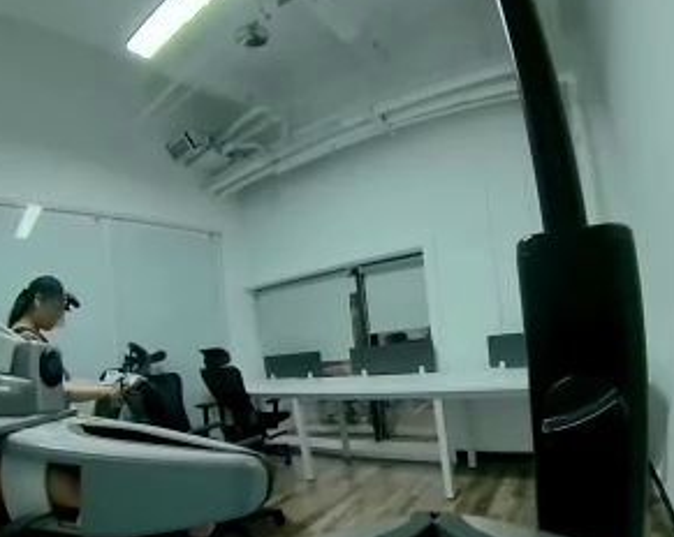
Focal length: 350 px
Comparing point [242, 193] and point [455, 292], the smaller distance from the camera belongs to point [455, 292].
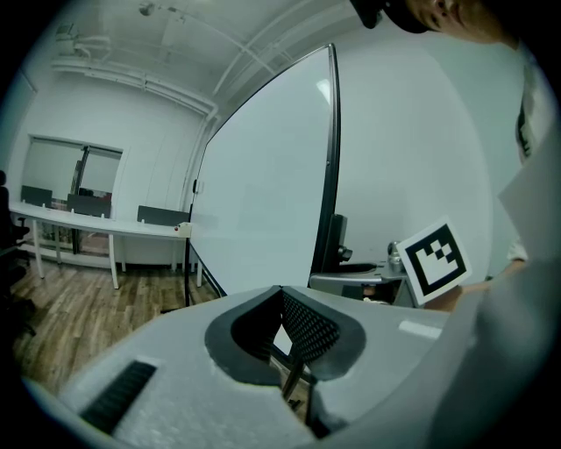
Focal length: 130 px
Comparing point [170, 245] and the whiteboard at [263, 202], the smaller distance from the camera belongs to the whiteboard at [263, 202].
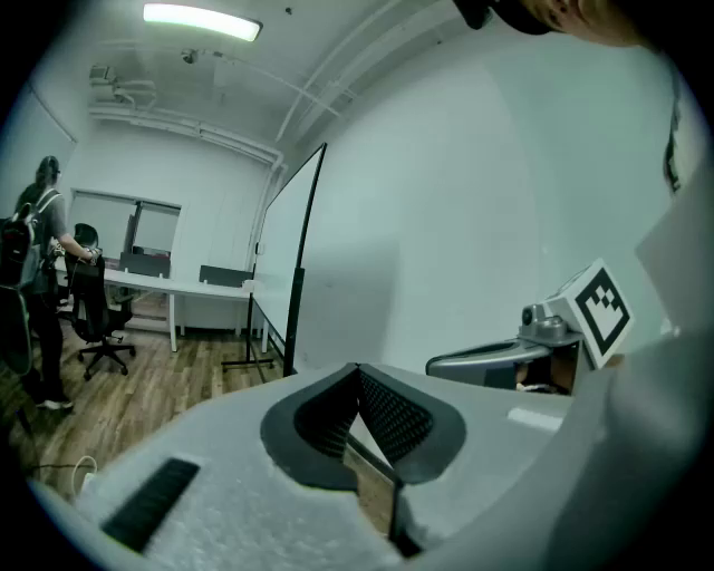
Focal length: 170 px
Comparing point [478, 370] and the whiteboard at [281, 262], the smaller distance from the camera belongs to point [478, 370].
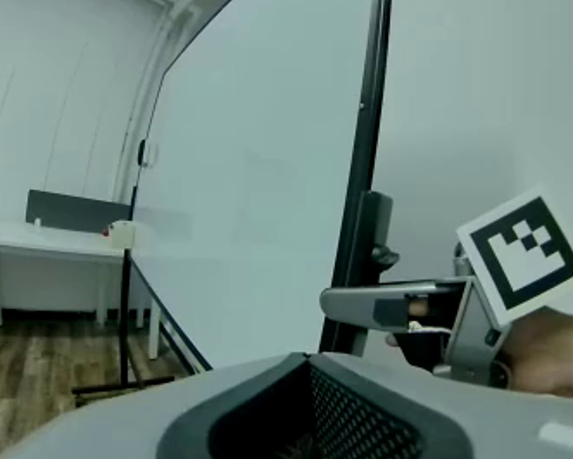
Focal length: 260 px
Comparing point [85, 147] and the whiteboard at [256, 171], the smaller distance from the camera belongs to the whiteboard at [256, 171].
